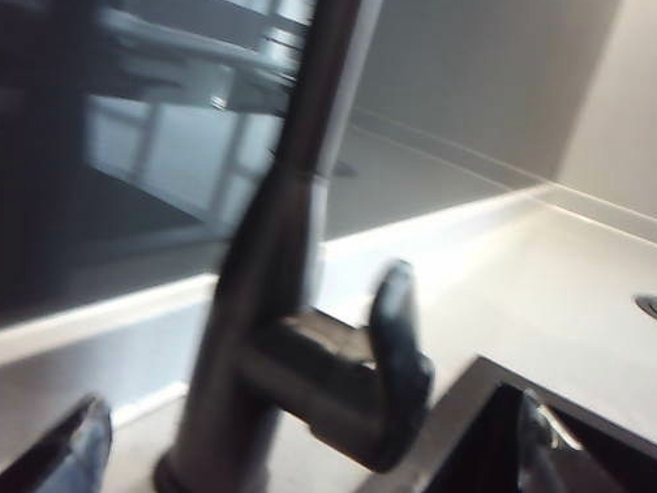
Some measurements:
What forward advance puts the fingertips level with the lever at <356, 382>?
7.9 cm
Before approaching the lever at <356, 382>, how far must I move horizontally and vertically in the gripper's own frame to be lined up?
0.4 cm right / 7.9 cm down
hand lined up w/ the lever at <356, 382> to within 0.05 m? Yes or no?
no
